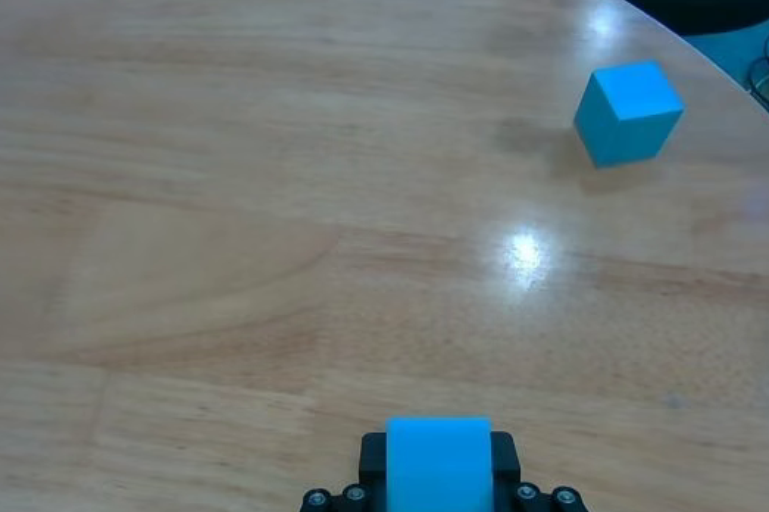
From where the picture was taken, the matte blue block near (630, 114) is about 240 millimeters away.
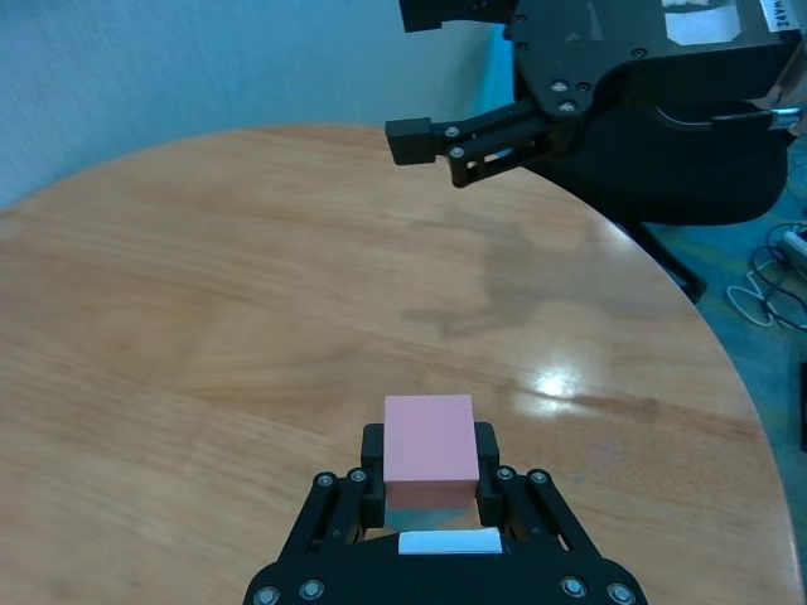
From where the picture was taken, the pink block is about 161 millimeters away.
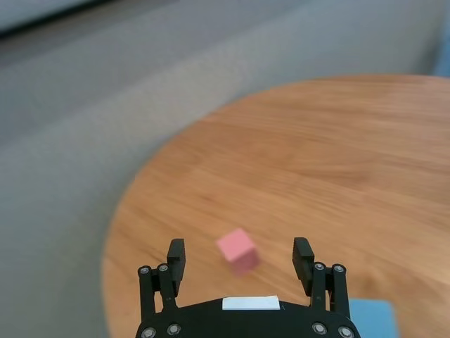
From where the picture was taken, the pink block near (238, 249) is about 268 millimeters away.
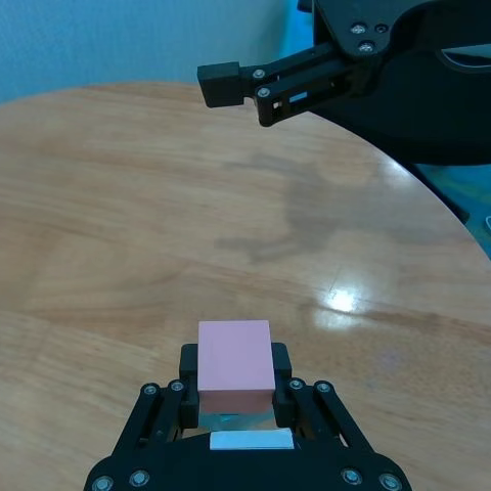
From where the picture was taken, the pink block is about 158 millimeters away.
